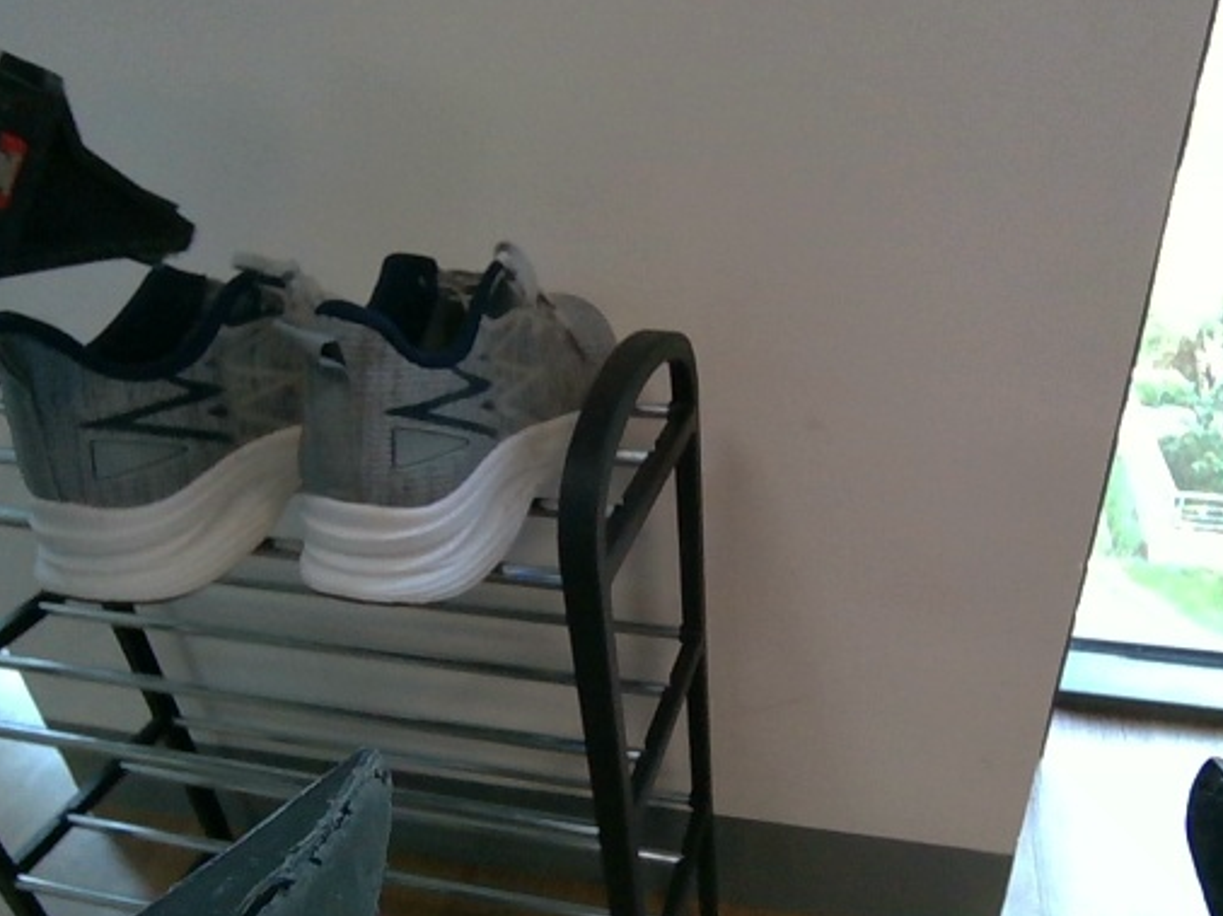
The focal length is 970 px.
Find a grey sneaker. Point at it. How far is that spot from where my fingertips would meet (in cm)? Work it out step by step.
Where the fingertips would meet: at (786, 783), depth ≈ 10.0 cm
Grey sneaker: at (155, 433), depth ≈ 38.3 cm
Ahead = object depth − fingertip depth = 38.3 − 10.0 = 28.3 cm
Right of the fingertips ≈ -23.0 cm
Down from the fingertips ≈ -7.6 cm
Total distance = √(ahead² + right² + down²) = √(28.3² + (-23.0)² + (-7.6)²) = 37.3 cm
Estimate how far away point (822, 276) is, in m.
0.548
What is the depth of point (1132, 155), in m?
0.491
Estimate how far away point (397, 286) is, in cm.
40.8
